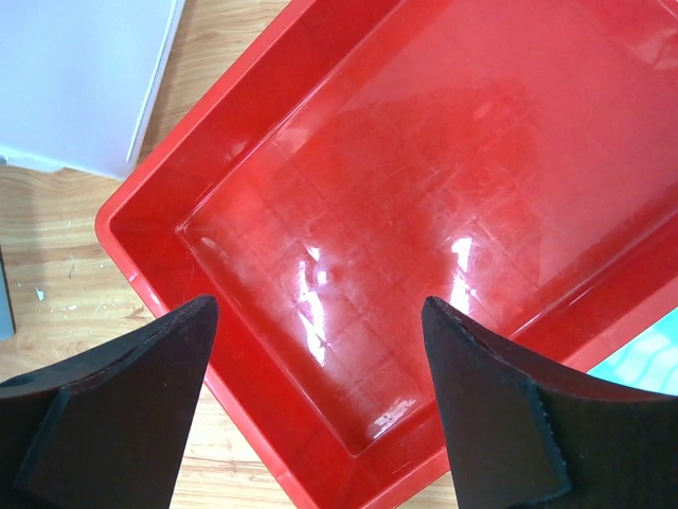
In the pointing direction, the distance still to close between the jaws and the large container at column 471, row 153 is 18.0 centimeters.
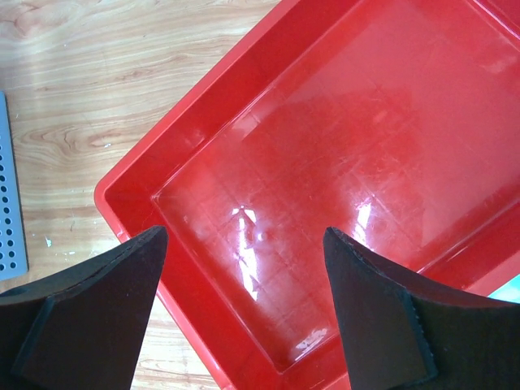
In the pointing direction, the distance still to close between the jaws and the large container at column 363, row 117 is 19.3 centimeters.
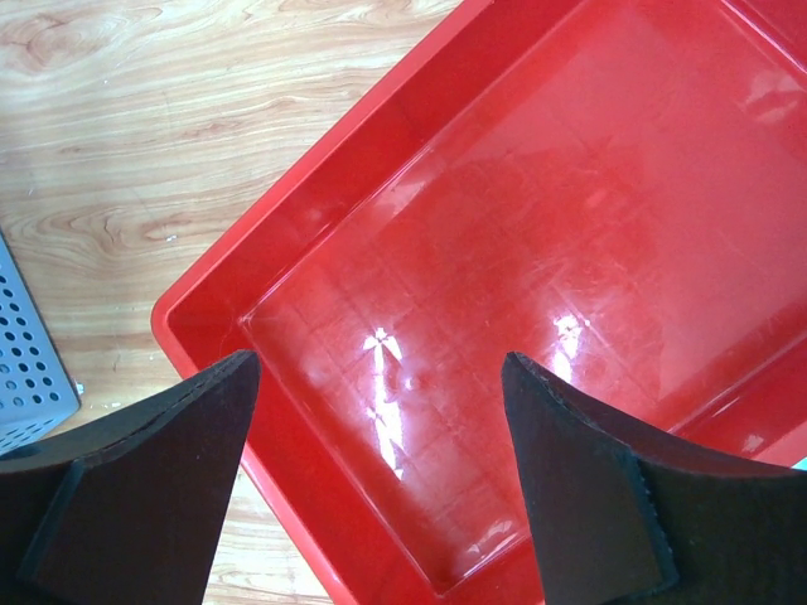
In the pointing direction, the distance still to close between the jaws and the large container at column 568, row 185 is 19.2 centimeters.
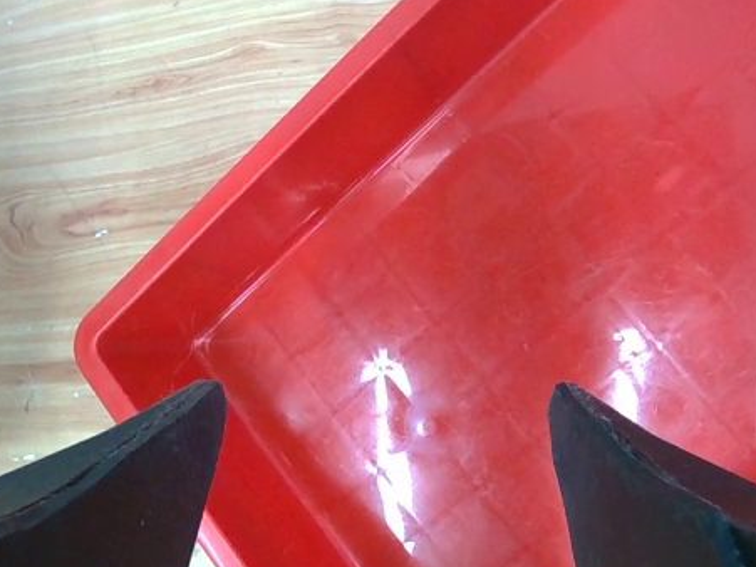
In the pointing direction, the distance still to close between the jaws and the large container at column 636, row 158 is 19.0 centimeters.
